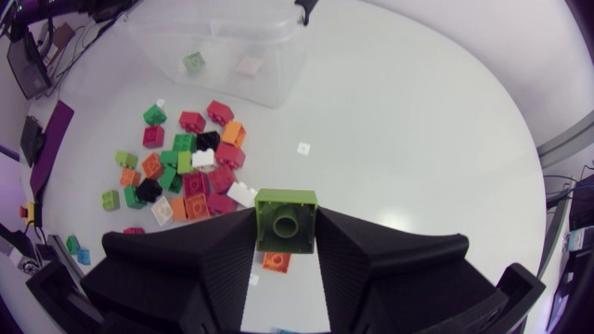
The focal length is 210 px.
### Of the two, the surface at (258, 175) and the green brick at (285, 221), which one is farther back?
Of the pair the surface at (258, 175) and the green brick at (285, 221), the one farther out is the surface at (258, 175).

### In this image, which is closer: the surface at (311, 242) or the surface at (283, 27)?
In the comparison between the surface at (311, 242) and the surface at (283, 27), the closer to the camera is the surface at (311, 242).

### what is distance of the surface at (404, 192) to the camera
The depth of the surface at (404, 192) is 271 millimeters.

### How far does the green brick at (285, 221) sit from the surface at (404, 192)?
Between the surface at (404, 192) and the green brick at (285, 221), the distance is 240 millimeters.

